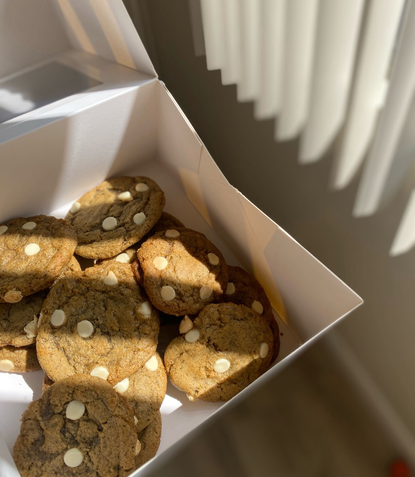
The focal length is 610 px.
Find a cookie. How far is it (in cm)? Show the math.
Location: (140, 390)
Endpoints: (43, 391), (165, 390)
Span in the image = sqrt((165 - 43)^2 + (391 - 390)^2) = 122 px
True span ≈ 7.6 cm
Distance = focal length * true span / span in the image = 610 * 7.6 / 122 = 38.0 cm
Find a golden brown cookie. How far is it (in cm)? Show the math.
Location: (97, 325)
Endpoints: (39, 359), (146, 295)
Span in the image = sqrt((146 - 39)^2 + (359 - 295)^2) = 125 px
True span ≈ 7.7 cm
Distance = focal length * true span / span in the image = 610 * 7.7 / 125 = 37.6 cm
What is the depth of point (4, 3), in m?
0.43
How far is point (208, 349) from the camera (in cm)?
37.5
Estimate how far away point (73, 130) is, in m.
0.41
